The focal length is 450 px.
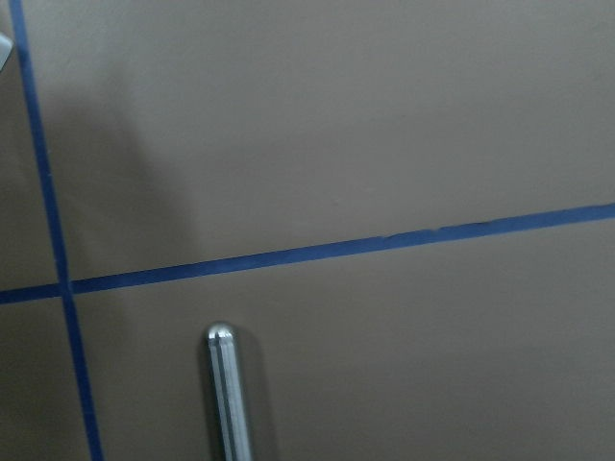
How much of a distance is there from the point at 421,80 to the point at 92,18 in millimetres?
234

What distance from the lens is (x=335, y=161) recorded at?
0.30 m

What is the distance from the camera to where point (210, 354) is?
30.0 centimetres

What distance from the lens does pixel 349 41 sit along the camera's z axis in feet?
0.97

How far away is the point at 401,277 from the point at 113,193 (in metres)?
0.21

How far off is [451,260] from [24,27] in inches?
13.58

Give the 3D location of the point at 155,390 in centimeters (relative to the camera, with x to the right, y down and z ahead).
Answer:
(-11.0, 11.4, 32.3)

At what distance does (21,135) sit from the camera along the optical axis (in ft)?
1.07

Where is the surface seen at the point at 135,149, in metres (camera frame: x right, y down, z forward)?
(-0.123, -0.059, 0.317)

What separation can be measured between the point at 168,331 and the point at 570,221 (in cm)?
28.1

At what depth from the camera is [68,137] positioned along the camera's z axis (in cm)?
32.2

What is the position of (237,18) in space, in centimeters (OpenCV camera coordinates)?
(-4.8, -14.6, 30.5)

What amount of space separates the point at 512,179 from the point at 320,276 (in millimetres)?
141

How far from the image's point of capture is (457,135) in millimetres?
292

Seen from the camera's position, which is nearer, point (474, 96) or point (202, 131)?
point (474, 96)

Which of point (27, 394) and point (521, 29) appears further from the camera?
point (27, 394)

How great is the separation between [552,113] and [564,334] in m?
0.14

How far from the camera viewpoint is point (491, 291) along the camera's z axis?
0.29 meters

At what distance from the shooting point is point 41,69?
0.32 meters

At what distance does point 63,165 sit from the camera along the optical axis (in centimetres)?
32.3

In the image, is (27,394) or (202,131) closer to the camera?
(202,131)
